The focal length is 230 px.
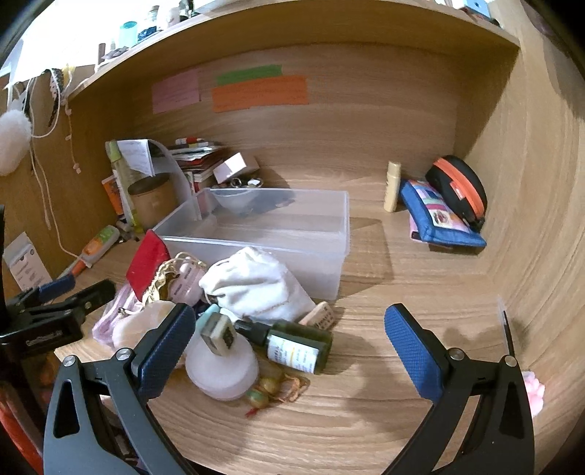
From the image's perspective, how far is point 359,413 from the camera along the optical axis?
0.143 m

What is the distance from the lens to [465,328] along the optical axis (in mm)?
190

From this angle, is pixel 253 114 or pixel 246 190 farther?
pixel 253 114

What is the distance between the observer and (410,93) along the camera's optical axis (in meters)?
0.321

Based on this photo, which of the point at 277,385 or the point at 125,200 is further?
the point at 125,200

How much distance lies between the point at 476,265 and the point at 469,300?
0.291 ft

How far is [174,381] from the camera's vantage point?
0.565ft

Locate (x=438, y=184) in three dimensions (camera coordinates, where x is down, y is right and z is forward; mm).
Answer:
(-101, 259, 322)

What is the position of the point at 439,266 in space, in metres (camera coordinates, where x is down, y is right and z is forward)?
(0.036, 0.226, 0.283)

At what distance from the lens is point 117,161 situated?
0.334 m

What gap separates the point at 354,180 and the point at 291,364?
393 mm

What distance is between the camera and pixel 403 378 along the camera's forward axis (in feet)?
0.534

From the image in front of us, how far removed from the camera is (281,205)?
0.373 metres

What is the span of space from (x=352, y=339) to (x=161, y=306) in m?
0.190

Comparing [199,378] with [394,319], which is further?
[199,378]

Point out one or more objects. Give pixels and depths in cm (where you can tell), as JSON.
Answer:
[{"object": "orange-trimmed black case", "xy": [457, 190], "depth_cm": 27.0}, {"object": "round white container", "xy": [219, 368], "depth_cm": 16.2}, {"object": "white cloth pouch", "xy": [252, 285], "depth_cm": 21.1}, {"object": "cream tube", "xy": [391, 186], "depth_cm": 39.1}, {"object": "dark green dropper bottle", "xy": [292, 343], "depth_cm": 17.1}, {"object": "clear plastic bin", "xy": [256, 233]}]

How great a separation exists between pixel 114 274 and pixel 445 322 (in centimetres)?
50.8

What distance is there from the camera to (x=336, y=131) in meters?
0.404
